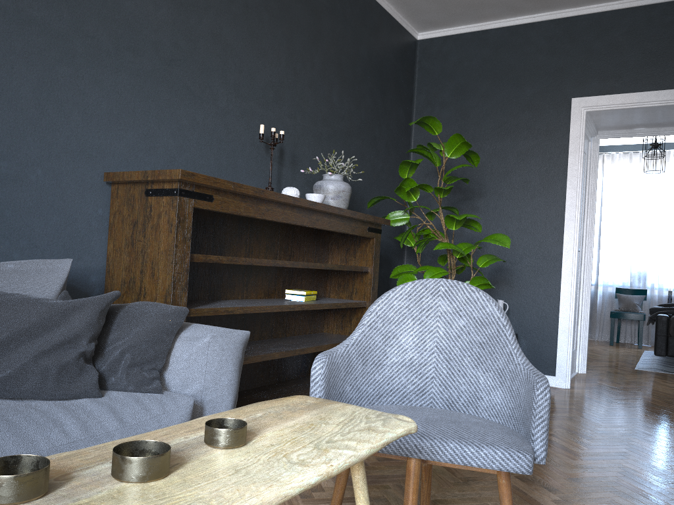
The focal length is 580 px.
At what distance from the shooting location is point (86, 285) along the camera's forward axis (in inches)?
97.1

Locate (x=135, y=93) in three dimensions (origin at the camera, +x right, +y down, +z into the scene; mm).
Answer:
(-911, -763, 2636)

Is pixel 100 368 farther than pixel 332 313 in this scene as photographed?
No

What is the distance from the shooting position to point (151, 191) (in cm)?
239

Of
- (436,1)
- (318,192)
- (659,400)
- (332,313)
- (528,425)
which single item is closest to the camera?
(528,425)

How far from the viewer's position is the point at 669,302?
824cm

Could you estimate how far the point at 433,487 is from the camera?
7.39 feet

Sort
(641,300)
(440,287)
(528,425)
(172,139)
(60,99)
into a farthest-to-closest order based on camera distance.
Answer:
(641,300), (172,139), (60,99), (440,287), (528,425)

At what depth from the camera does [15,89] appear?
7.11 ft

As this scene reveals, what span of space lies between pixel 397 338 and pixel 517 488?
94 cm

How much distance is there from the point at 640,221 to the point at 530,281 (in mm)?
4686

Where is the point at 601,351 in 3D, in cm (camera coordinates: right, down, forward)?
(327, 111, 721)

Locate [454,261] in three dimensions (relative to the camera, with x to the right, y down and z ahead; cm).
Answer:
(78, 0, 388)

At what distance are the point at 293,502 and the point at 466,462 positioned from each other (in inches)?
32.5

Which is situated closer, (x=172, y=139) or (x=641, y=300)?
(x=172, y=139)

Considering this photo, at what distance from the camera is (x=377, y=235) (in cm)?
386

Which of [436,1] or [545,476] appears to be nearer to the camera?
[545,476]

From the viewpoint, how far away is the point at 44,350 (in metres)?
1.56

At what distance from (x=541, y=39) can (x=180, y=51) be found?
3195 millimetres

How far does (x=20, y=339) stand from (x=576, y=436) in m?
2.75

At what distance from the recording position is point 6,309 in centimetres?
157

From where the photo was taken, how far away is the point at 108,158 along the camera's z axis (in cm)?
253

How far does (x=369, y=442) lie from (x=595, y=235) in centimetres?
870
